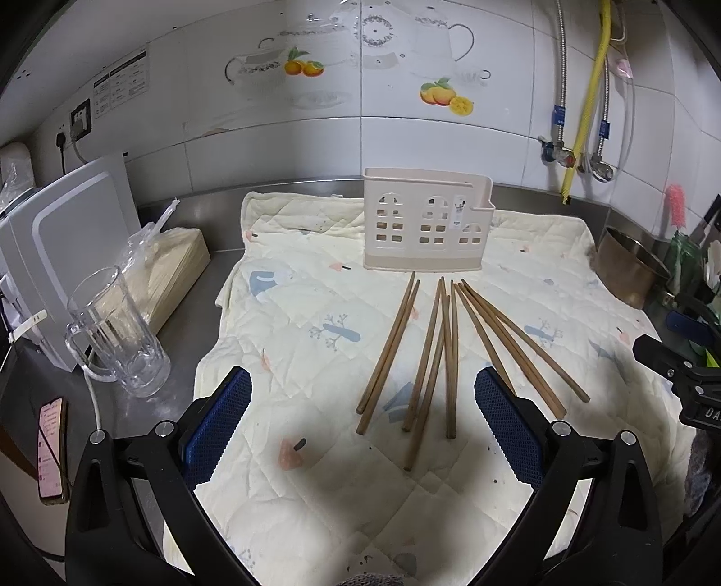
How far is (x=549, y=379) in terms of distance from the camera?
0.811 feet

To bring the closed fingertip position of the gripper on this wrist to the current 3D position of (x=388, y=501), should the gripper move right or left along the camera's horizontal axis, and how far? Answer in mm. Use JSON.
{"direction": "right", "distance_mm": 20}

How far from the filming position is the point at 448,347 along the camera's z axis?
0.29m

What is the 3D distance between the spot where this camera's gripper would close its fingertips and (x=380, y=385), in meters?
0.14

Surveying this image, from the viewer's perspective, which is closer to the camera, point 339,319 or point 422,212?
point 339,319

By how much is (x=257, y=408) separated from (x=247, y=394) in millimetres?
155

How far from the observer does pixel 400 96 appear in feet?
1.24

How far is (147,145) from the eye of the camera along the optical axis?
36.6 centimetres

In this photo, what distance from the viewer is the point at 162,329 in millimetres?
319

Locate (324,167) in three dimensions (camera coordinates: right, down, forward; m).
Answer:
(-0.067, -0.217, 0.449)

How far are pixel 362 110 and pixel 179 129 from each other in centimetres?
34.1

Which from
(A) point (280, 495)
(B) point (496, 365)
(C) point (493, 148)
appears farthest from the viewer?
(C) point (493, 148)

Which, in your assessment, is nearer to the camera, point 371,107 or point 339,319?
point 339,319

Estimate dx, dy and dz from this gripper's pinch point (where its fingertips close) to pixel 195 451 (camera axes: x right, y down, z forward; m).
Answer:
(-0.047, 0.011, -0.073)

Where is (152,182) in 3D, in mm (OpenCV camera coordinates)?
(-431, -223, 415)

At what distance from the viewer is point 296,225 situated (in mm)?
455

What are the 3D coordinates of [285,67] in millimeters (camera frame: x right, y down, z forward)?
(-127, -365, 332)

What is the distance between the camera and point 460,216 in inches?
14.24

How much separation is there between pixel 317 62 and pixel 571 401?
0.58m

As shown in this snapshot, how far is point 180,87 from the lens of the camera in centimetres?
31.3

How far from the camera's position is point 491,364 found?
0.898 ft

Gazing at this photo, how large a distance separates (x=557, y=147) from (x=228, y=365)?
2.120 ft

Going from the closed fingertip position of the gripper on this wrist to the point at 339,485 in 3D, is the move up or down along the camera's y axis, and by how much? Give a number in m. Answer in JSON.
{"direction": "down", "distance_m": 0.117}

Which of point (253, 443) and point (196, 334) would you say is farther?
point (196, 334)

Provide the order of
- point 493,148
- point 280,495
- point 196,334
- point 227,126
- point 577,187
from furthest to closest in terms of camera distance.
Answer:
point 577,187
point 493,148
point 227,126
point 196,334
point 280,495

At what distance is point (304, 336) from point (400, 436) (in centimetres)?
15.6

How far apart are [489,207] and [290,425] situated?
39.0cm
